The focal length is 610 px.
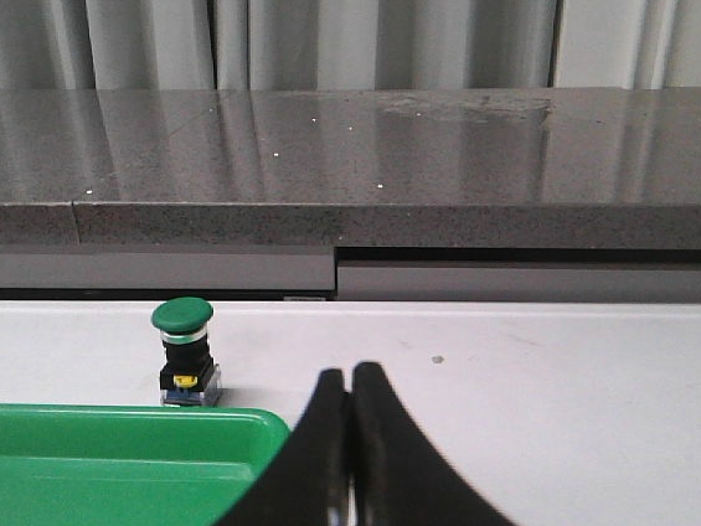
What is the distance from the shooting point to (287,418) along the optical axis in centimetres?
41.5

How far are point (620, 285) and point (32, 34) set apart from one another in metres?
0.942

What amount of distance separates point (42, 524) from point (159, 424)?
77 millimetres

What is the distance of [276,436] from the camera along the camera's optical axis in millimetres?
365

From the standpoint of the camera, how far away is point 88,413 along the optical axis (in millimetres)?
379

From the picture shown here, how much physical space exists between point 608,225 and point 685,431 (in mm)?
178

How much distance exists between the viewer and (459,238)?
52.2 cm

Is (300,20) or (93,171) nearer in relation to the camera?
(93,171)

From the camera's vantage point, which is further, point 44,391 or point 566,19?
point 566,19

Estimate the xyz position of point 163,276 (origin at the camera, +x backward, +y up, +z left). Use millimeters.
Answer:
(-565, -12, 173)

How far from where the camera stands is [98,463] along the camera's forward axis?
0.378 metres

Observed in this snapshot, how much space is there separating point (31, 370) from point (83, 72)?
683 mm

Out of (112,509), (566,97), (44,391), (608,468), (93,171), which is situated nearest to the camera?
(112,509)

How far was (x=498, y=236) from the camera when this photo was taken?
520mm

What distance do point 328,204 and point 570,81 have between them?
0.658 metres

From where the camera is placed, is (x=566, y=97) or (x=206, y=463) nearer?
(x=206, y=463)

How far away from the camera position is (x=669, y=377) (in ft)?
1.495

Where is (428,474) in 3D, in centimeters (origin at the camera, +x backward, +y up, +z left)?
(-7.7, -2.6, -1.0)

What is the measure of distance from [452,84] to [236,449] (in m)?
0.770

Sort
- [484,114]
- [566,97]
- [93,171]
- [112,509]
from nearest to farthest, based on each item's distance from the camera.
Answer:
1. [112,509]
2. [93,171]
3. [484,114]
4. [566,97]

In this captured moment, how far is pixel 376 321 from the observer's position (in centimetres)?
52.7

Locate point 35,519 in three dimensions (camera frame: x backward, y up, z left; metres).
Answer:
(-0.339, -0.140, 0.172)

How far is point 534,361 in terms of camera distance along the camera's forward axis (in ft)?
1.550
